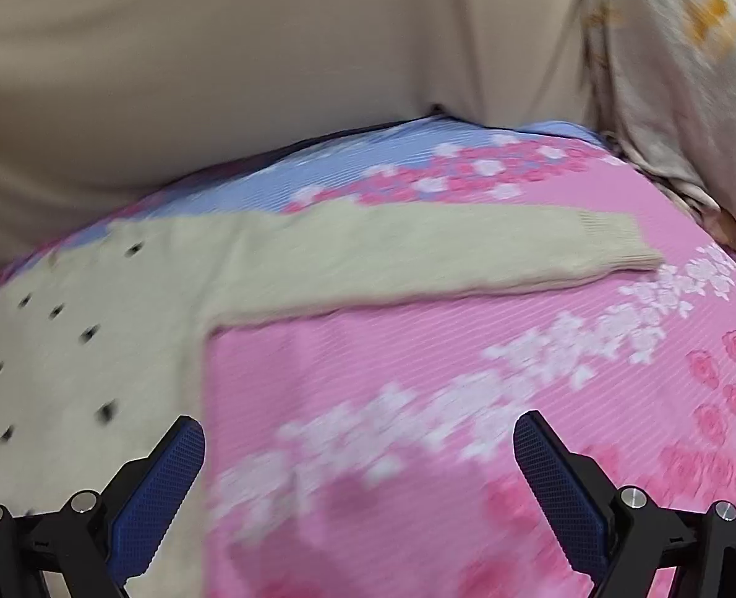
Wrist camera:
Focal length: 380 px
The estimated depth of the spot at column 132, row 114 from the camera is 41.2 centimetres.
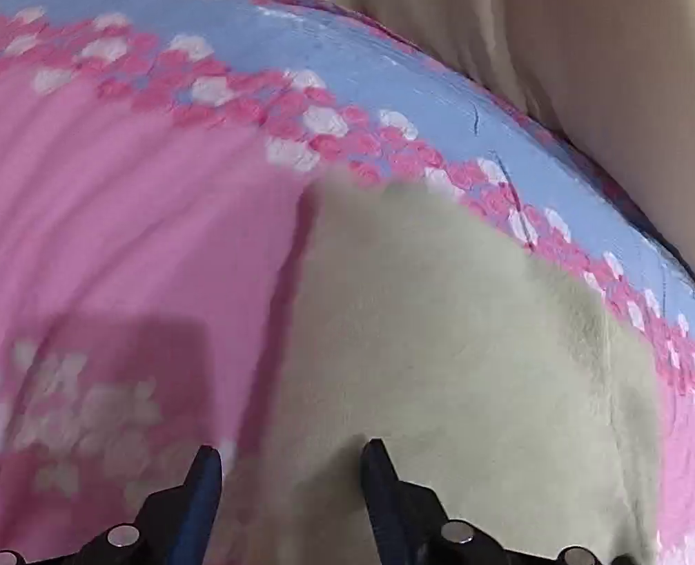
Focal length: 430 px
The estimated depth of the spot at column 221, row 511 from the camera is 15.4 centimetres.
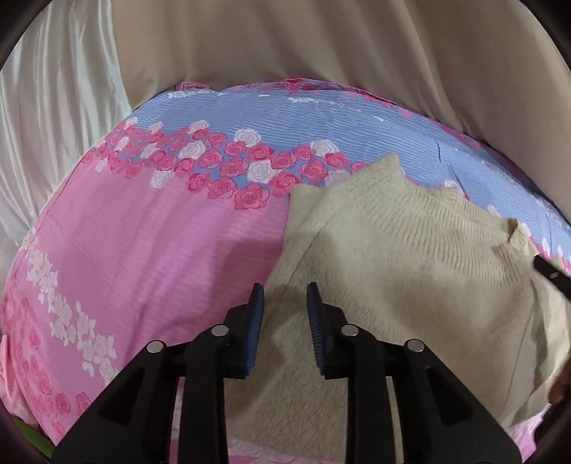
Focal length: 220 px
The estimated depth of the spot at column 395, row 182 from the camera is 19.0 centimetres.
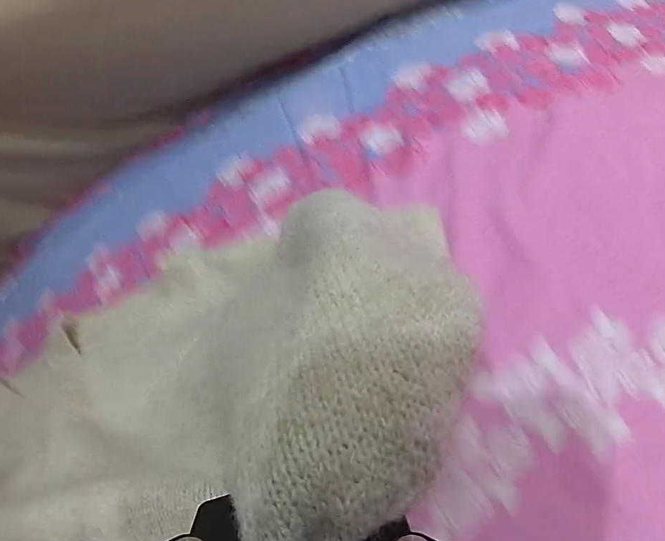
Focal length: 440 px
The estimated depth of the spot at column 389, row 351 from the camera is 8.5 centimetres.
